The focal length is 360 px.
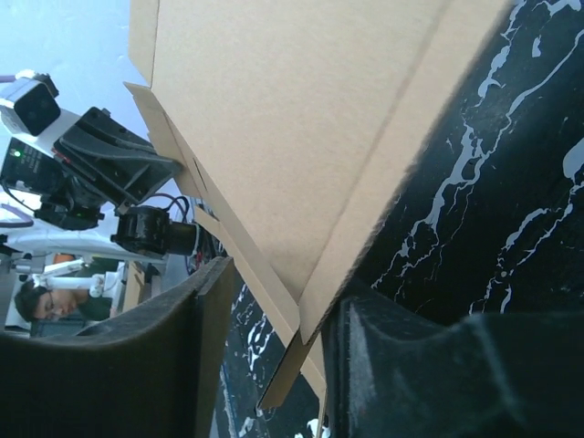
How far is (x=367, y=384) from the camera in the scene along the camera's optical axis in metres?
0.063

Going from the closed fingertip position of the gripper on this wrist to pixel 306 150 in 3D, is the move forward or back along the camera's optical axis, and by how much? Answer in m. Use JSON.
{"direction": "back", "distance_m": 0.039}

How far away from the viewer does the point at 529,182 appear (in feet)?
0.575

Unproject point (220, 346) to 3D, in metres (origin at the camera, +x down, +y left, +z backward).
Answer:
(0.042, 0.025, -0.123)

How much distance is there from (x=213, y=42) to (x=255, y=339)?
335 mm

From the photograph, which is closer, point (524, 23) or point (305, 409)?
point (524, 23)

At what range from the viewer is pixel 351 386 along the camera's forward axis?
0.077 meters

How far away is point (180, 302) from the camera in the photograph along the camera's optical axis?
0.298 feet

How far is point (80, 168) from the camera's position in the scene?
1.200ft

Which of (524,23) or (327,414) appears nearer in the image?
(524,23)

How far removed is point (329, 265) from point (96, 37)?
2.759ft

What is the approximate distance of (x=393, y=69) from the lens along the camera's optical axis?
8.0cm

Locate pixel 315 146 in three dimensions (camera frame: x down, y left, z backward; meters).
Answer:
(-0.023, -0.007, -0.107)

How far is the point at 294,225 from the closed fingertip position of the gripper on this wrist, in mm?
36

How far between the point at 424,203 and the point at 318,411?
0.188m

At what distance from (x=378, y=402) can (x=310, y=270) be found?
0.053 metres

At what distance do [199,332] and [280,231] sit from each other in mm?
45

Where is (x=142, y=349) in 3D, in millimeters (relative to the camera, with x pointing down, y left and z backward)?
(20, 24, -57)

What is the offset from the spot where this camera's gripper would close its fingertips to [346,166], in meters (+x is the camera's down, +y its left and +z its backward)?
(-0.032, -0.022, 0.053)

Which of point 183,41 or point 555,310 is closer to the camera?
point 555,310

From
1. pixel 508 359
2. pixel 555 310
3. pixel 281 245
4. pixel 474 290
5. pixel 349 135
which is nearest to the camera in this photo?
pixel 508 359

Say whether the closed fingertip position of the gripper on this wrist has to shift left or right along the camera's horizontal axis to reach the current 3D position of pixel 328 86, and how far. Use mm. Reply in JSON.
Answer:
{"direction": "right", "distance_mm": 18}

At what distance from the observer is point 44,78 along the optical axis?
0.349 metres

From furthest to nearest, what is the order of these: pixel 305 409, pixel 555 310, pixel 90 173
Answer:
pixel 90 173 → pixel 305 409 → pixel 555 310

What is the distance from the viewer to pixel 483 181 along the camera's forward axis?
0.648 feet

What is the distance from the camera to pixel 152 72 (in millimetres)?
246
